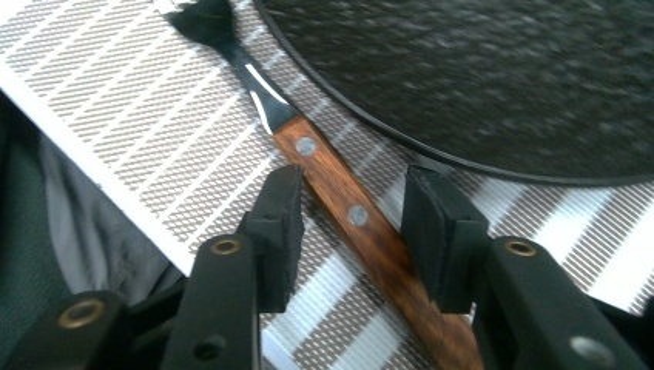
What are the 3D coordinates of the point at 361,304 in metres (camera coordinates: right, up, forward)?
(0.011, -0.038, 0.107)

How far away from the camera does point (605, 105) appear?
10.3cm

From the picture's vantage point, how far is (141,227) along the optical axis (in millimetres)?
112

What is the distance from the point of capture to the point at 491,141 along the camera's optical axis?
0.315ft

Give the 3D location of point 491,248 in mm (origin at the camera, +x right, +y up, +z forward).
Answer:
(34, -13, 68)

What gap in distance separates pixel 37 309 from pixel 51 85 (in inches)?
6.23

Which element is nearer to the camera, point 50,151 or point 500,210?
point 500,210

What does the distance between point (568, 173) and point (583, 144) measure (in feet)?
0.045

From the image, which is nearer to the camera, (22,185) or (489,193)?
(489,193)

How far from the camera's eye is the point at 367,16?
11.0 cm

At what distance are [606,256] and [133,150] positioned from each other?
16.6cm

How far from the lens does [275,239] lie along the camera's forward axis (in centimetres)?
7.1

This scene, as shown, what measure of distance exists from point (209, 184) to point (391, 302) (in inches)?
2.78

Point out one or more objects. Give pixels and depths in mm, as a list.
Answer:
- plate (480, 70): 108 mm
- wooden handle (347, 205): 91 mm
- placemat (116, 116): 120 mm

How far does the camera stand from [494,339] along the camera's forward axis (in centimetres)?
6.5

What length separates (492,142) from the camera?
0.314 ft

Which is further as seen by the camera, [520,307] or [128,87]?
[128,87]

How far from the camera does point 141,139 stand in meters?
0.118
